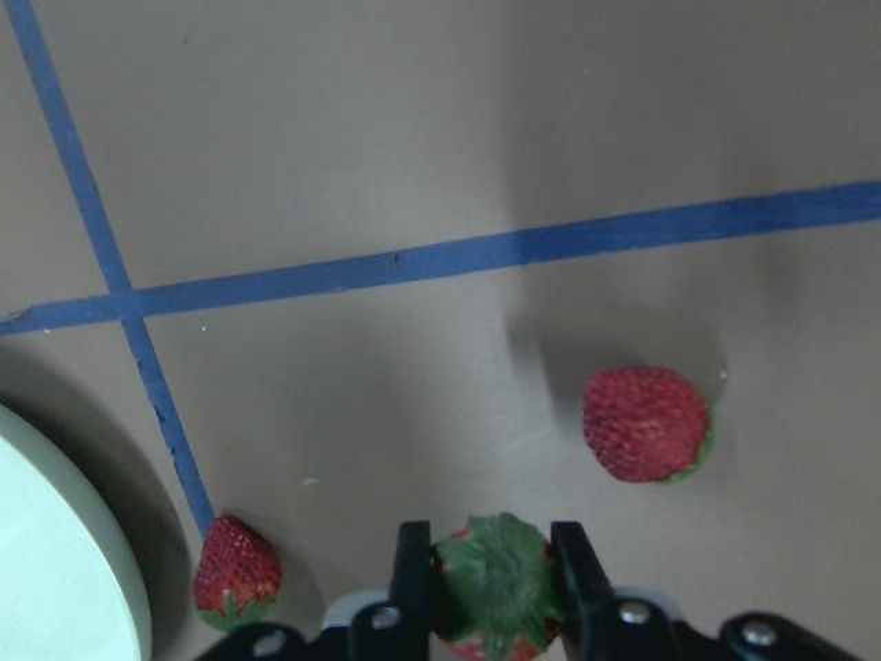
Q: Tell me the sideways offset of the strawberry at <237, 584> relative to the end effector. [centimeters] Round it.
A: Left: 8 cm
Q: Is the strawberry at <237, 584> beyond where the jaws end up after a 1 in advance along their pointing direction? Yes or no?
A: Yes
